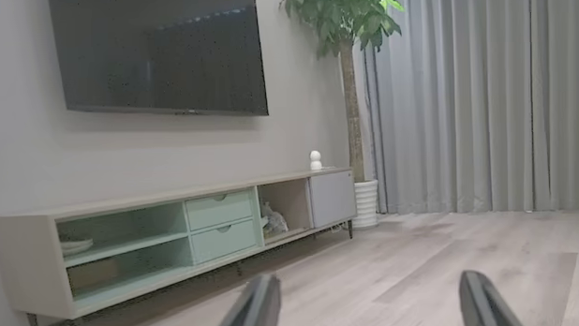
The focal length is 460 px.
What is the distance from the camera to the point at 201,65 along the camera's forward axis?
8.464 ft

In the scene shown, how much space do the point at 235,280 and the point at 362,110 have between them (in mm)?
2292

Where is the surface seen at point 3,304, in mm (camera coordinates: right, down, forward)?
(-1068, 536, 1815)

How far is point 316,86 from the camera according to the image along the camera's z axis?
3525 mm

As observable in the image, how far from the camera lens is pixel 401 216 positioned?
3.77 m

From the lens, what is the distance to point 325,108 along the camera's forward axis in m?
3.60

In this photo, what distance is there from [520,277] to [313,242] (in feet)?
5.19

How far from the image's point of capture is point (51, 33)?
2103 millimetres

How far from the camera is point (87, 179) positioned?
7.007 feet

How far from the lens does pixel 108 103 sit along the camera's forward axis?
7.072ft

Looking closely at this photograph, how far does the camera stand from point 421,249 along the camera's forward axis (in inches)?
100.11

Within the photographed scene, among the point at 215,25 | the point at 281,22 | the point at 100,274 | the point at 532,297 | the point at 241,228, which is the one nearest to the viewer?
the point at 532,297

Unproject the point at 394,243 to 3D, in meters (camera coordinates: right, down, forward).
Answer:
(0.657, 0.493, 2.789)

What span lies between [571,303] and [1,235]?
2.08 m

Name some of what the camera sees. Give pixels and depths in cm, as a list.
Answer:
- TV cabinet [169, 240]: 200.6 cm

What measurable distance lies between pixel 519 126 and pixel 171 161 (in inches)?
100.52

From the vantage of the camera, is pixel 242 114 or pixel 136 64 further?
pixel 242 114

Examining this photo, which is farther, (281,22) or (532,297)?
(281,22)
